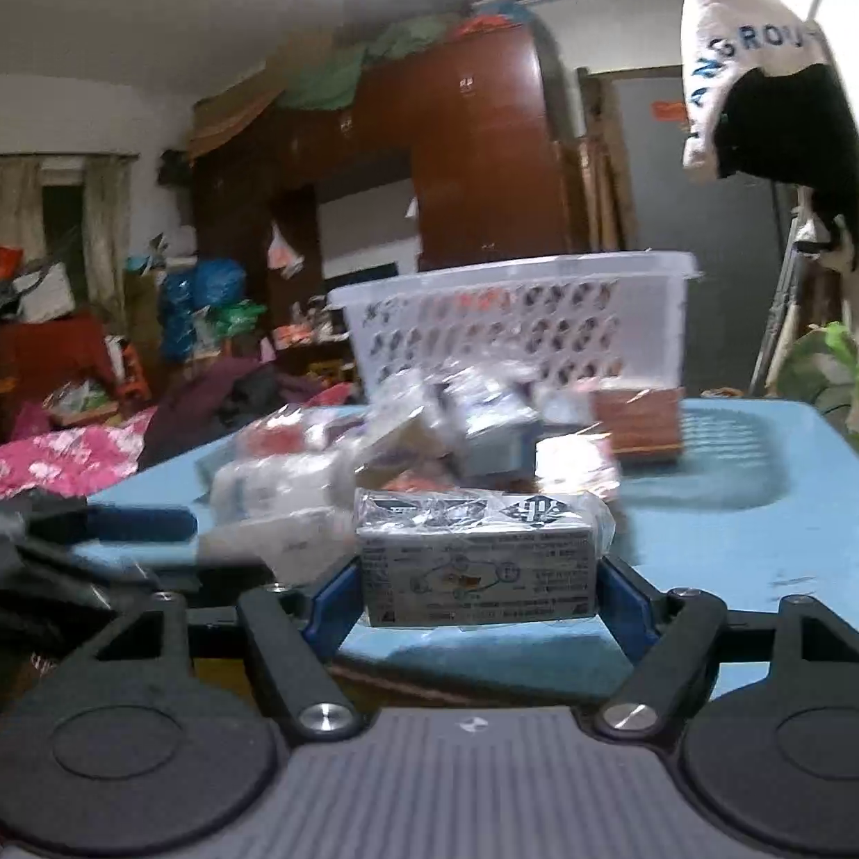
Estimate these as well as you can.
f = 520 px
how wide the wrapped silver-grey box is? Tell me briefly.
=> Something like 36 mm.
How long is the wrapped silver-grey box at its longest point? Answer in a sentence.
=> My estimate is 58 mm.
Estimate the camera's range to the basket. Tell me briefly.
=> Close to 334 mm.
